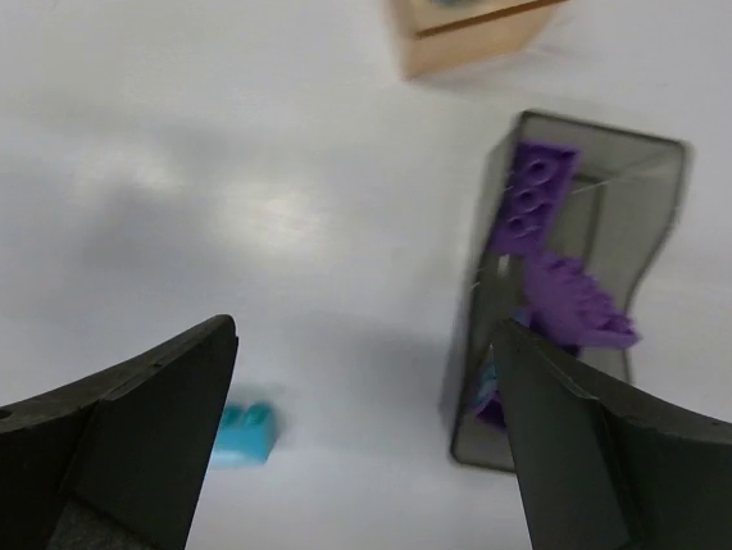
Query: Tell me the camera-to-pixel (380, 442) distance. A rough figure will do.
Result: 29 cm.
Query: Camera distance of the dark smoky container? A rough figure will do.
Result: 22 cm.
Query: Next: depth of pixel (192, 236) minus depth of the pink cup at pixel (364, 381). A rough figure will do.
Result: Not in this picture.
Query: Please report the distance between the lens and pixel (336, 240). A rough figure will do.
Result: 28 cm.
